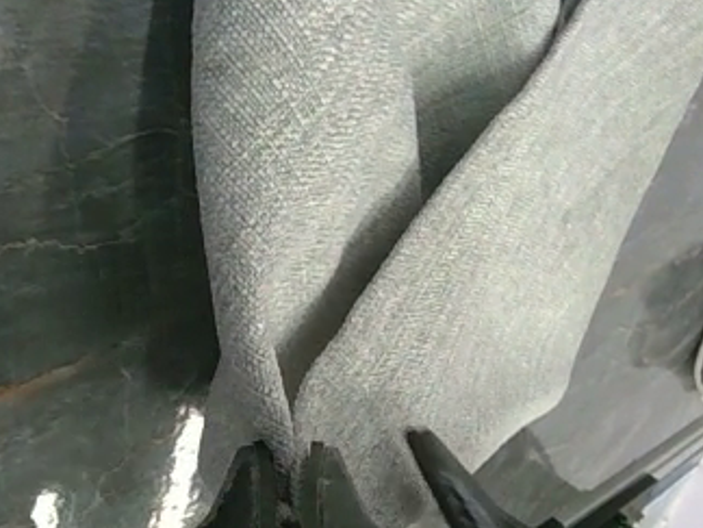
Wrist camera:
[request] How do the spot at pixel <343, 124> and the spot at pixel <448, 294> compare, which is closer to the camera?
[reply] spot at pixel <343, 124>
[request] How do the spot at pixel <469, 181> and the spot at pixel <359, 166> compare, which is closer to the camera?
[reply] spot at pixel <359, 166>
[request] How do the spot at pixel <500, 481> and the spot at pixel <94, 324> compare, which is closer to the camera?
[reply] spot at pixel <94, 324>
[request] Check whether the distance from the camera to the spot at pixel <326, 411> exceeds 8.8 centimetres. Return a boolean.
[reply] True
[request] Please compute the straight-line distance between the spot at pixel <359, 166> and the spot at pixel <500, 481>. Answer in cm. Digits only.
[reply] 27.3
